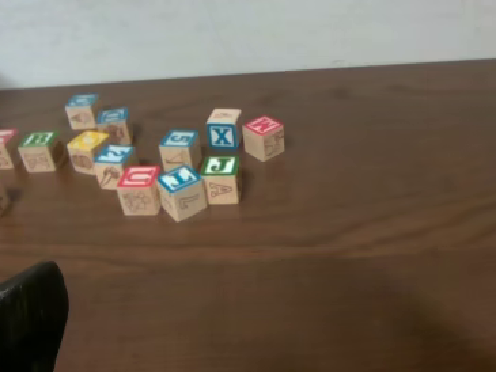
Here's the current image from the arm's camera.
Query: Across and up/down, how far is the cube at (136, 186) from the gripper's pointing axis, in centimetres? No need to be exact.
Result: 12 cm to the left; 11 cm down.
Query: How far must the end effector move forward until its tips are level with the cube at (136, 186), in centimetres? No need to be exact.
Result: 24 cm.
